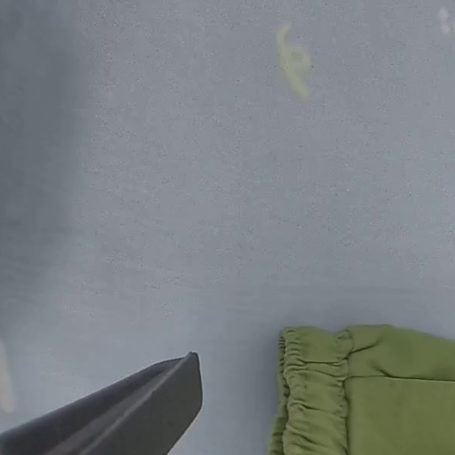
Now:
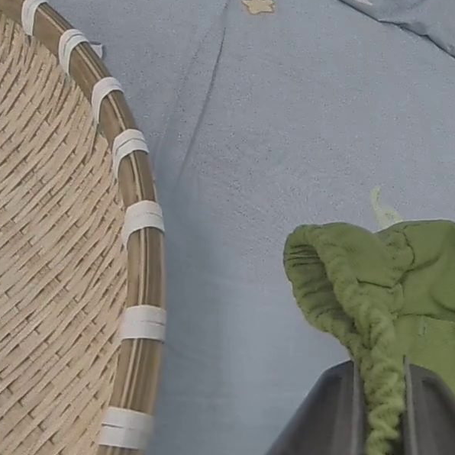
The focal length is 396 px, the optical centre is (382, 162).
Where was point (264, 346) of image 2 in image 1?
[113, 180]
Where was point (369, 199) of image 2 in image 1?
[273, 37]
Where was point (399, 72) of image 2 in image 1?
out of view
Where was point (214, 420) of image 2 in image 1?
[49, 252]
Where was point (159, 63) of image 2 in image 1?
out of view
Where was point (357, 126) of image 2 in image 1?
out of view
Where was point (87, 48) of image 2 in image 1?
out of view
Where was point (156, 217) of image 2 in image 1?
out of view
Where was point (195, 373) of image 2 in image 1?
[36, 204]
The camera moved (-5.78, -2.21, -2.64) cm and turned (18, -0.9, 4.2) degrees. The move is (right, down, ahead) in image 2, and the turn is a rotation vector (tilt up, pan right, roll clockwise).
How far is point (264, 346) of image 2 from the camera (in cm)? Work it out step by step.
In image 1: (113, 180)
Lens distortion: too large to triangulate
Estimated depth ≈ 17.0 cm
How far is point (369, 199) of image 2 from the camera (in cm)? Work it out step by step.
In image 1: (273, 37)
Lens distortion: too large to triangulate
Estimated depth ≈ 27.6 cm
